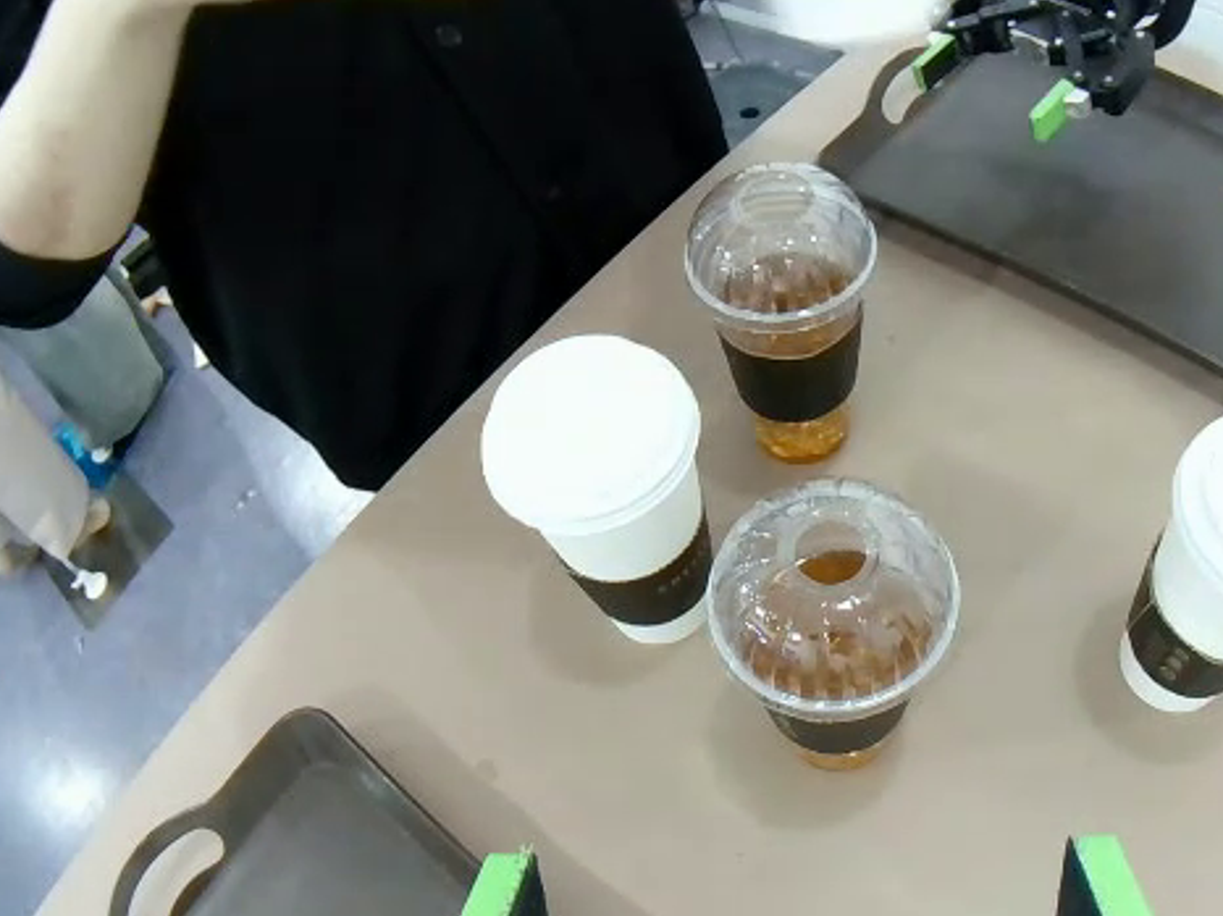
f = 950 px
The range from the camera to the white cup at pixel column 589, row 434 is 36.8 cm.
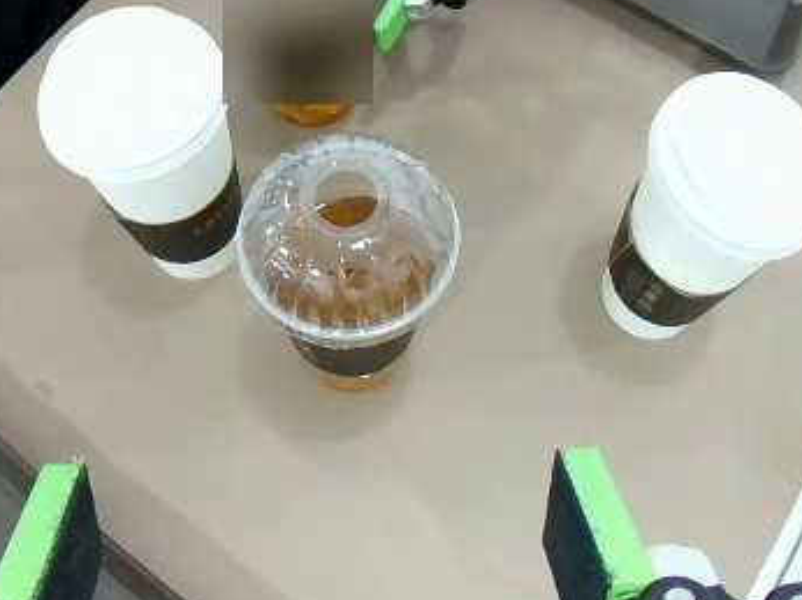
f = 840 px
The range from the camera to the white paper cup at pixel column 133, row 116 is 36.4 cm.
